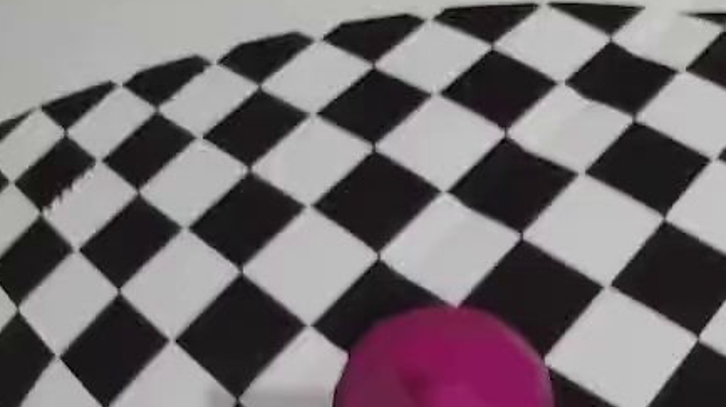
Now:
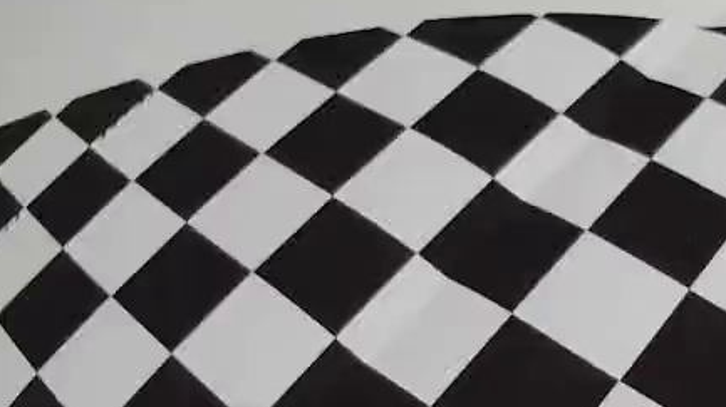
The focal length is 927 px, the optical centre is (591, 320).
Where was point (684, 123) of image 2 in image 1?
[663, 90]
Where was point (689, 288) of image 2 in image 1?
[665, 218]
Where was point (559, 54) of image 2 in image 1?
[559, 36]
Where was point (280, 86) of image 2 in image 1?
[326, 60]
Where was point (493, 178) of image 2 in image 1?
[506, 134]
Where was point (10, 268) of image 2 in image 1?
[89, 210]
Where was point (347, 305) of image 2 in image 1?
[388, 232]
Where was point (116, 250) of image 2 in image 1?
[184, 192]
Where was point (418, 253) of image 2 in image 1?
[445, 192]
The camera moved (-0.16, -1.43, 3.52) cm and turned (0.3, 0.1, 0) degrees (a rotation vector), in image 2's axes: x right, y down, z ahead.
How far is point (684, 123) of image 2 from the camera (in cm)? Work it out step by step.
Same point in image 1: (663, 90)
Lens distortion: too large to triangulate
Estimated depth ≈ 16.8 cm
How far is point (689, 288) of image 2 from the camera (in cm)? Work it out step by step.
Same point in image 1: (665, 218)
Lens distortion: small
Without the rotation = (665, 218) rotated by (-0.3, -0.1, 0) degrees = (663, 223)
Shift in y = 223 - 288 = -65 px
Pixels from centre = 223 - 320 = -97 px
Depth = (focal length · move down - pixels from centre · move ahead) / shift = (927 · (-1.43) - (-97) · 3.52) / (-65) = (-1325.61 - (-341.44)) / (-65) = -984.17 / (-65) = 15.1 cm
